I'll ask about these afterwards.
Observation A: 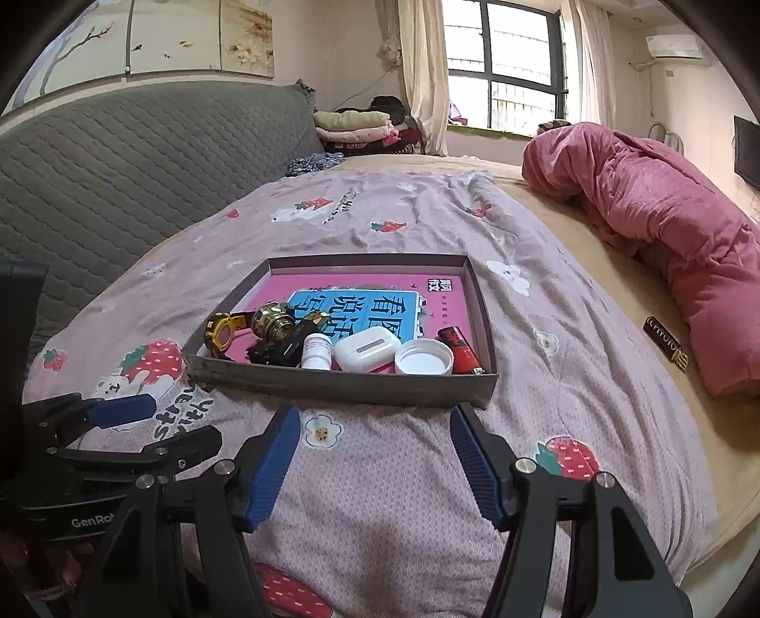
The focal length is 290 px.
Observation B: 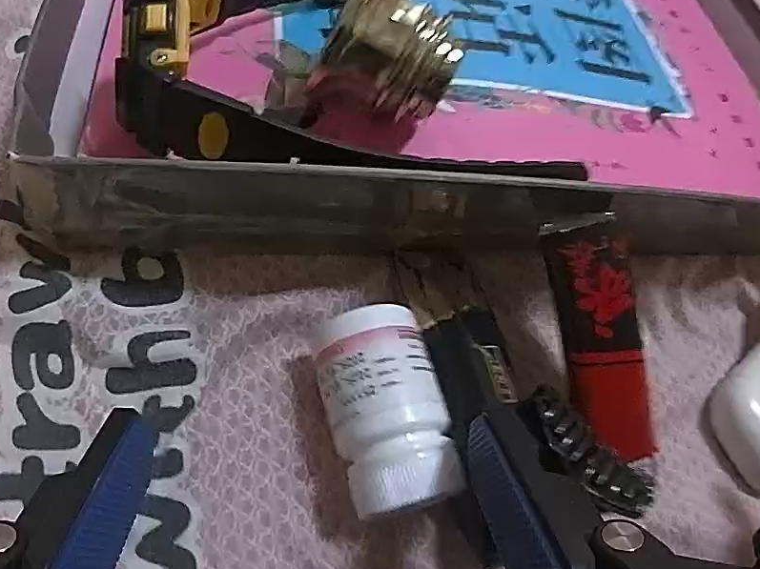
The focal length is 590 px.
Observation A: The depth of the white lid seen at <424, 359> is 25.4 cm.
